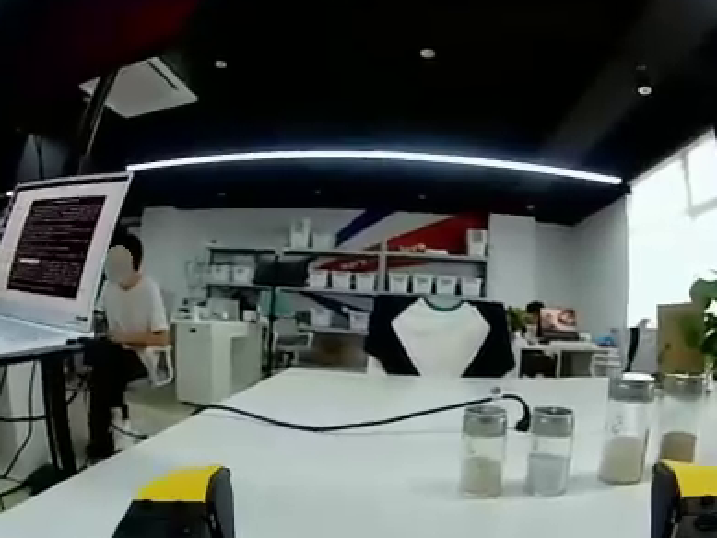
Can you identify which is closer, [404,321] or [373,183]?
[404,321]

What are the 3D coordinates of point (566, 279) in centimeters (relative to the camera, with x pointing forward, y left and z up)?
(483.7, -287.0, -11.0)

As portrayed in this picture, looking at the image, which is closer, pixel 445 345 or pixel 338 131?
pixel 445 345

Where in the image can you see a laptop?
[52,258]

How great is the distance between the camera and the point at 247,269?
5397 mm

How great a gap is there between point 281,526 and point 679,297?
366.5 cm

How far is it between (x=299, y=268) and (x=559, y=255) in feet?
11.57

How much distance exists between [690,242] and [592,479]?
338.8 centimetres

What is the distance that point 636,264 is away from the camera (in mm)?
3348

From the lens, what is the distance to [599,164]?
11.348 feet

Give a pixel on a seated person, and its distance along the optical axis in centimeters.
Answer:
(131,323), 191.7 centimeters

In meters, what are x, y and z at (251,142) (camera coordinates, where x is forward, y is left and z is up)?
(3.945, 1.196, 1.347)

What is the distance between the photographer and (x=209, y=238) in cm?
554.0

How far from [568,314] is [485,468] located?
3239mm

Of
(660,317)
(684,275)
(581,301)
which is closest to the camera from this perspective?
(660,317)

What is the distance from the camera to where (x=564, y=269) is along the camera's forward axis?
15.964 ft

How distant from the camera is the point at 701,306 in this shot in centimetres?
69.4

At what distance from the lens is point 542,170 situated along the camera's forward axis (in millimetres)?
3619

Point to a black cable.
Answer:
[341, 424]

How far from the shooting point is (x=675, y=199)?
8.826 ft
